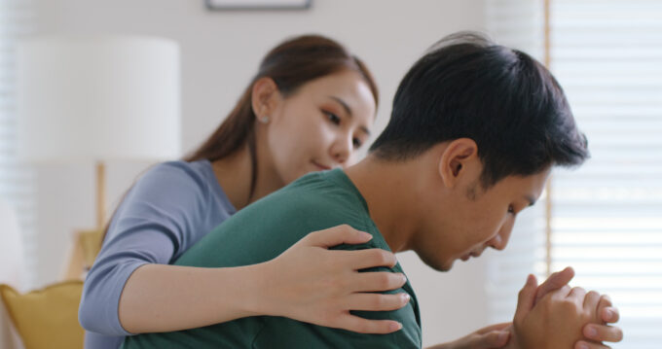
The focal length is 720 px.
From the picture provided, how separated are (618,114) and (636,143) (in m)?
0.13

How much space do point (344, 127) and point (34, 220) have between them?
178 cm

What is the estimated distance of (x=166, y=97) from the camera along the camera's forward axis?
240 cm

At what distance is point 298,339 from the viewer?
868 millimetres

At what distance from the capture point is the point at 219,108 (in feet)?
9.54

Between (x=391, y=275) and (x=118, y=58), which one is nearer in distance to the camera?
(x=391, y=275)

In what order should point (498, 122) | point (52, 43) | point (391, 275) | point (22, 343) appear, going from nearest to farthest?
point (391, 275) < point (498, 122) < point (22, 343) < point (52, 43)

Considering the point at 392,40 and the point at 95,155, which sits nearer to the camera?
the point at 95,155

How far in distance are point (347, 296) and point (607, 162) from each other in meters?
2.27

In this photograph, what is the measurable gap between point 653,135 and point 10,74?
260cm

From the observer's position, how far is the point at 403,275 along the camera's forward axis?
0.88 metres

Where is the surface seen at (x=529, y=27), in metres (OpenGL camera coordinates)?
(0.78, 0.58, -2.84)

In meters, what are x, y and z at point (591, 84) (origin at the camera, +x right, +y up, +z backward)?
(1.03, 0.36, -2.84)

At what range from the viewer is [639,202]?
280 centimetres

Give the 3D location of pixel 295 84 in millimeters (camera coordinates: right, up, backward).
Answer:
(-83, 211, -1677)

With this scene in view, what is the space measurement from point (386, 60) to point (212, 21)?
0.72 m

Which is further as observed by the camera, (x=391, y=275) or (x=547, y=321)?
(x=547, y=321)

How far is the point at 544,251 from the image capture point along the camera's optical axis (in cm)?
277

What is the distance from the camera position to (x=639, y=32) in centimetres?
283

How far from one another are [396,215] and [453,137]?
14cm

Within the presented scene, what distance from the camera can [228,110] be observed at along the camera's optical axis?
2920mm

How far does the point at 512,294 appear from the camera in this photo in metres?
2.81

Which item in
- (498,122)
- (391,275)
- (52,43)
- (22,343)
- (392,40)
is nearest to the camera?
(391,275)
